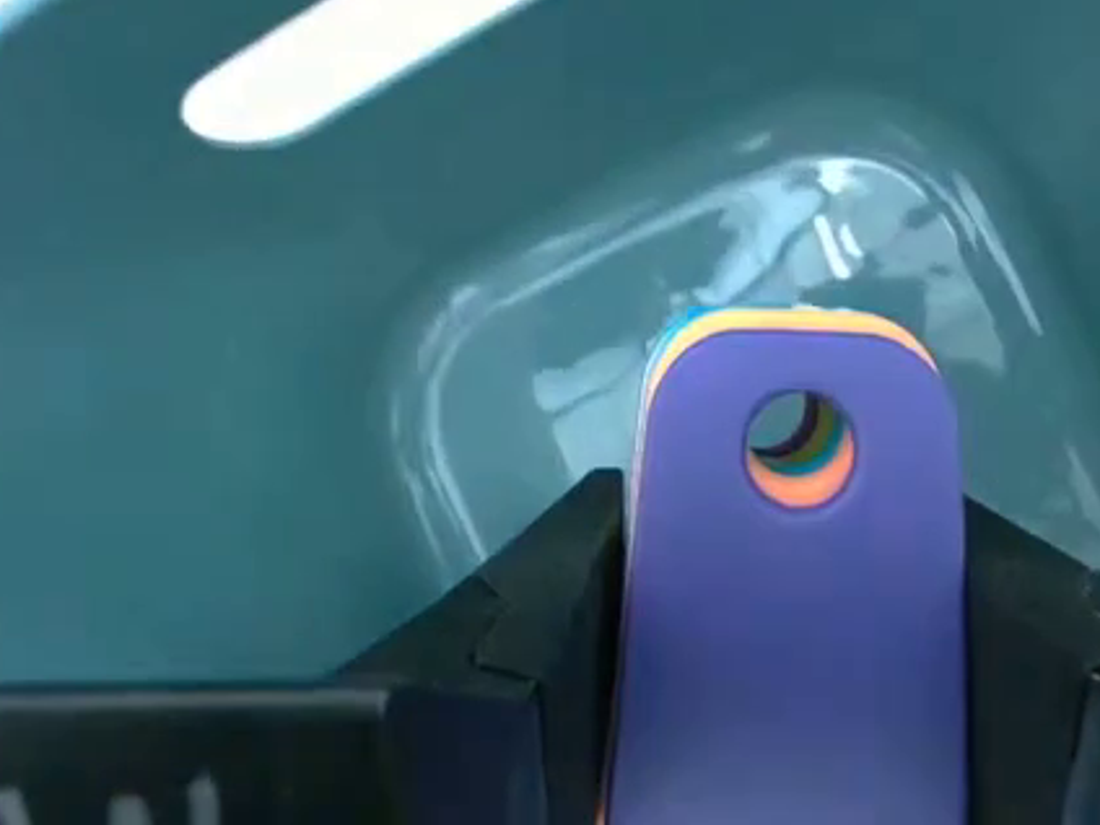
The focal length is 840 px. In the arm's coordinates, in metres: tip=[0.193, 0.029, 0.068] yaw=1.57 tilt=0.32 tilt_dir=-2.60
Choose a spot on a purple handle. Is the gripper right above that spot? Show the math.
Purple handle: pixel (789, 699)
Where the gripper would land: (750, 512)
Gap right in the image ≈ 0.006 m
Gap up in the image ≈ -0.010 m
Image right, in the arm's axes = (cos(yaw), sin(yaw)) = (cos(1.57), sin(1.57)) = (0.001, 1.000)
Image up, in the arm's axes = (-sin(yaw), cos(yaw)) = (-1.000, 0.001)
Move = gap right × image right + gap up × image up = 0.006 × (0.001, 1.000) + (-0.010) × (-1.000, 0.001) = (0.010, 0.006) m
New position = tip + move = (0.193, 0.029) + (0.010, 0.006) = (0.203, 0.035) m
Distance to move = √(0.010² + 0.006²) = 0.012 m
Lined up (within 0.02 m)? 0.012 < 0.02, so yes
